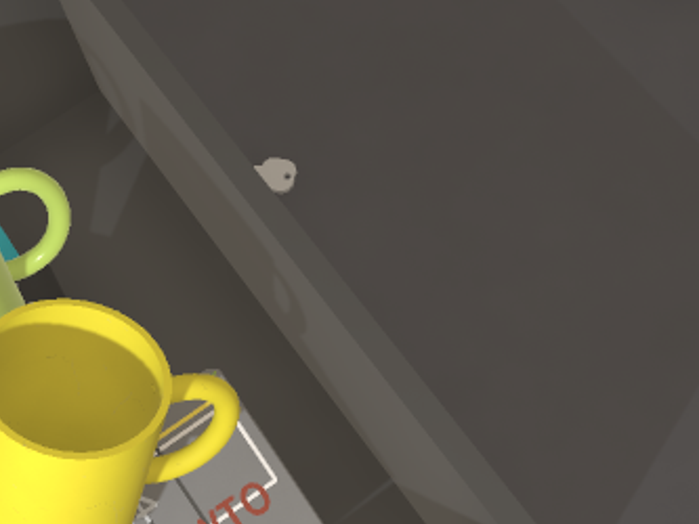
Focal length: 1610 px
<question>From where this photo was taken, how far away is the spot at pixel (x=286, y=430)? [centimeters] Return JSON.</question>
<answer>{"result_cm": 78.1}</answer>
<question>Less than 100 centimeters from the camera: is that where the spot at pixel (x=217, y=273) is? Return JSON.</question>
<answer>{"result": true}</answer>
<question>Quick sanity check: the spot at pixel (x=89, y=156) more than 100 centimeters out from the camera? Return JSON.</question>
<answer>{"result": false}</answer>
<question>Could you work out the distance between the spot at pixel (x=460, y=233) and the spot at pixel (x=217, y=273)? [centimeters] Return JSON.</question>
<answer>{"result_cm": 12.5}</answer>
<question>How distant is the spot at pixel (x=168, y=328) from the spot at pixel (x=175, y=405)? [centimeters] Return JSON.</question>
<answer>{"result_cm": 13.0}</answer>
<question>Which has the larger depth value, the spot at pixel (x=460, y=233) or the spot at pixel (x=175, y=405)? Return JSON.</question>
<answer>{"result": "spot at pixel (x=460, y=233)"}</answer>
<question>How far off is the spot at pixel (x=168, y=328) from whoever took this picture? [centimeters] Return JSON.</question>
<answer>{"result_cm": 80.8}</answer>
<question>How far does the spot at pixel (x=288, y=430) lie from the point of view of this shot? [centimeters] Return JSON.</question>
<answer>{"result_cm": 78.0}</answer>
